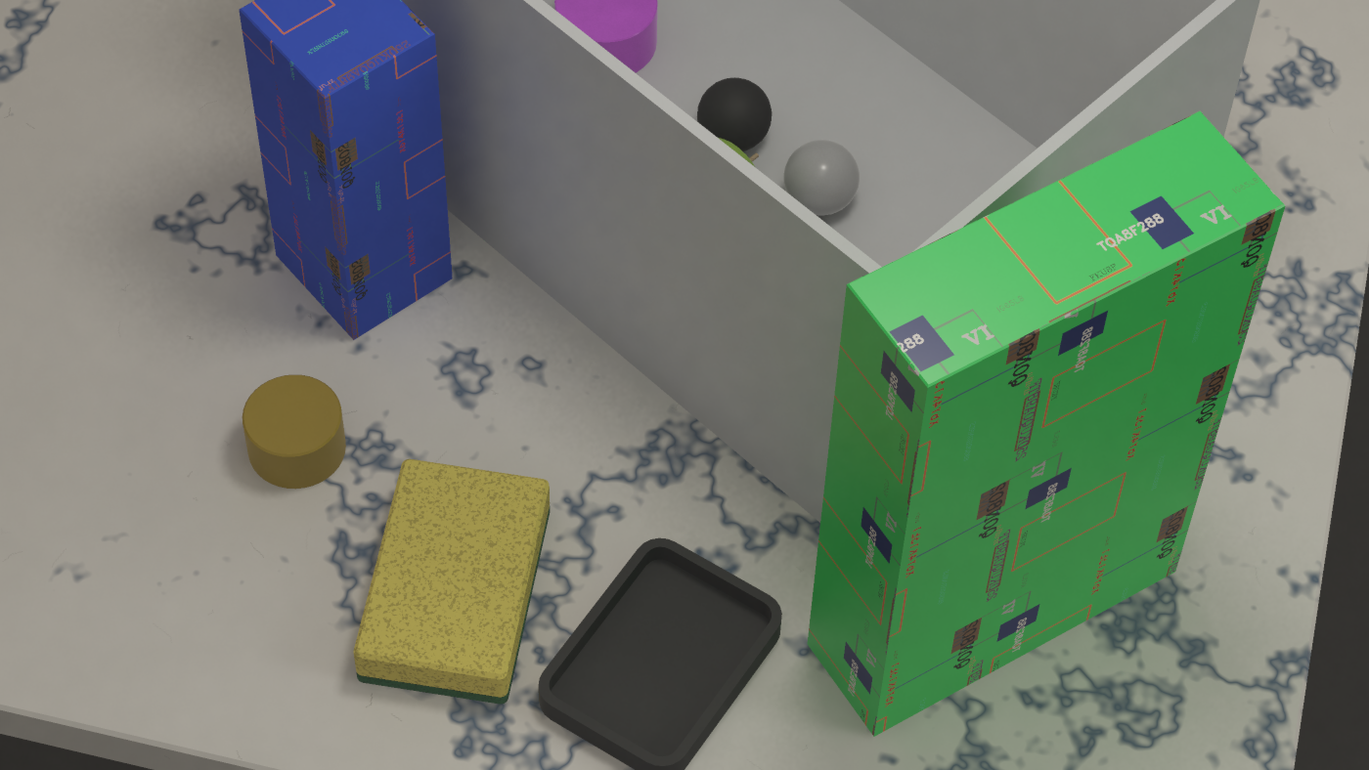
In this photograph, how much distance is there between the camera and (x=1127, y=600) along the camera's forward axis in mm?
1486

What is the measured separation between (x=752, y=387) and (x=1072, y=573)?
0.179m

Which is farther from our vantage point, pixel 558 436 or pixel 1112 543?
pixel 558 436

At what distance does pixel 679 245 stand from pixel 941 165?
0.800 feet

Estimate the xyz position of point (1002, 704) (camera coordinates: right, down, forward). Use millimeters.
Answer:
(152, 152, 1452)

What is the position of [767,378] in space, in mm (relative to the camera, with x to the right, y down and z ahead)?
(39, -3, 1455)

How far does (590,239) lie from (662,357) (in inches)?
2.79

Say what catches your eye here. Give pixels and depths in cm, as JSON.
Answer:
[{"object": "cylinder", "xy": [294, 431], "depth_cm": 149.4}, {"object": "sponge", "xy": [453, 581], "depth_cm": 145.3}]

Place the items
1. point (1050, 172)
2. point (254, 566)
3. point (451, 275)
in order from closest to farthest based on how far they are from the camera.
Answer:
point (1050, 172) → point (254, 566) → point (451, 275)

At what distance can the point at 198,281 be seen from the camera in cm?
158.2

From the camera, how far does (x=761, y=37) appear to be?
1680 millimetres

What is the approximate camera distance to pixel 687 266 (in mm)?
1445

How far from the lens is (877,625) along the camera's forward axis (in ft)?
4.489

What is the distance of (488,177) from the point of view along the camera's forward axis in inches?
61.01

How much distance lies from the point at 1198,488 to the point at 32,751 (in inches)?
40.26

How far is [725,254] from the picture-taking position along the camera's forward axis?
1.410 m

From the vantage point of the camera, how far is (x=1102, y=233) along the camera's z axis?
1241 mm

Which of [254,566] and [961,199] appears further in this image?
[961,199]
